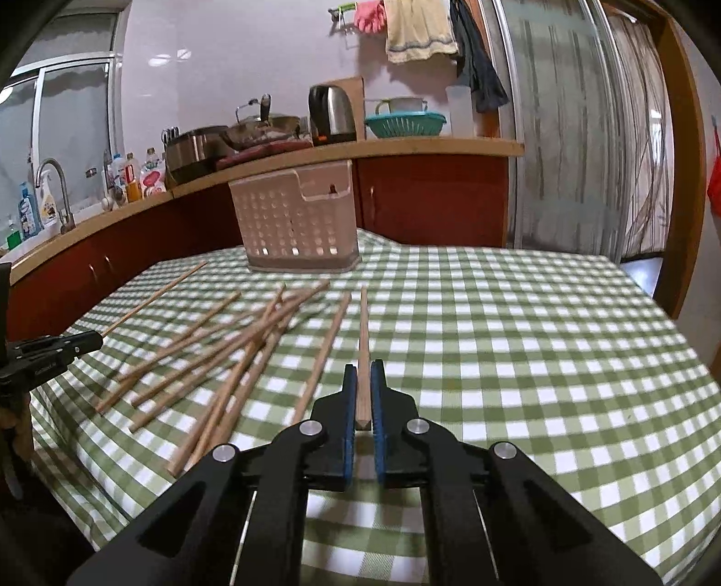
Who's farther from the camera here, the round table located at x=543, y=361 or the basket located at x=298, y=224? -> The farther one is the basket.
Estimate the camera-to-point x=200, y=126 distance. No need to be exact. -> About 124 cm from the camera.
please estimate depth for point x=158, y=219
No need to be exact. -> Its depth is about 79 cm.
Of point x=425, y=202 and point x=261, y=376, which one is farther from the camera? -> It's point x=425, y=202.
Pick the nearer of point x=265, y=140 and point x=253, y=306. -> Closer: point x=253, y=306
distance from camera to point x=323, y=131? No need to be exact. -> About 76 cm from the camera.
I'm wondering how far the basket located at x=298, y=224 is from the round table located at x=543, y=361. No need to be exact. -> Approximately 32 cm.
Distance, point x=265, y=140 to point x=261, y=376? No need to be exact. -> Just about 95 cm.
